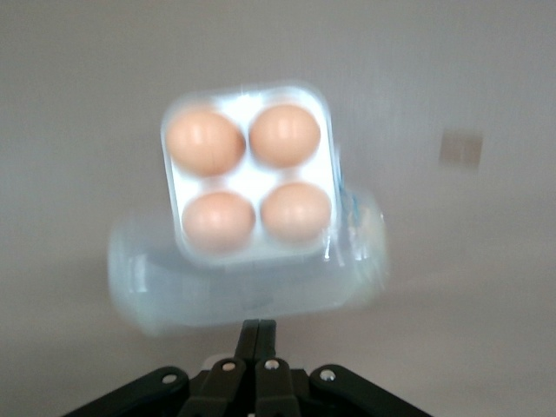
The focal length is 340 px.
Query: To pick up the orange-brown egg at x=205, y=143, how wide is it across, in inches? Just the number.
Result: 1.8
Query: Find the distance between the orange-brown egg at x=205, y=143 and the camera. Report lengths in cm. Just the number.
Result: 18.9
